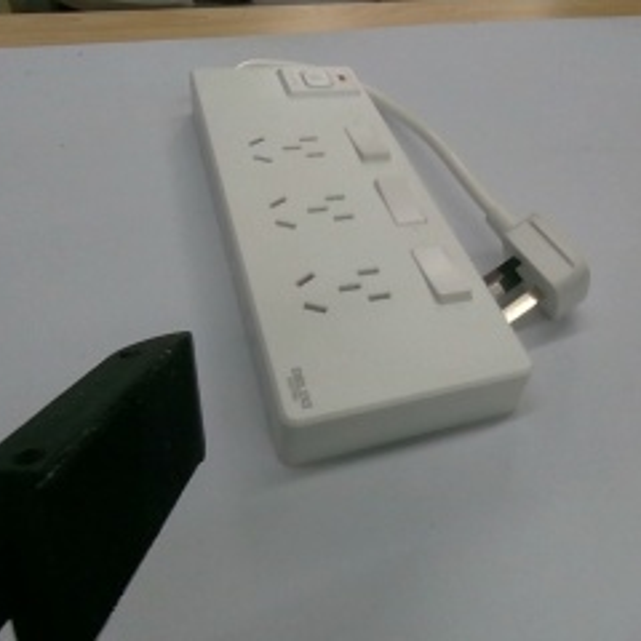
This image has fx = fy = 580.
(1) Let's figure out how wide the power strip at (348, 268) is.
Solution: About 8.6 cm across.
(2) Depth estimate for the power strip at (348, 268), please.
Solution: It's 21.1 cm away.
